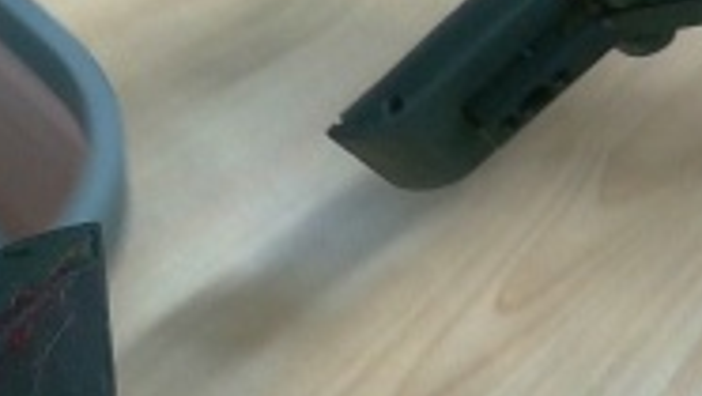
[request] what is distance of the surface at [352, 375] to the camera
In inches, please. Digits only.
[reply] 8.2
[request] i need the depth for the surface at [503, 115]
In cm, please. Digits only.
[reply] 13.4
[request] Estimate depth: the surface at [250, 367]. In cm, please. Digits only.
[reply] 20.4
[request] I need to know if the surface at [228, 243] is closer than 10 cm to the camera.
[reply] no
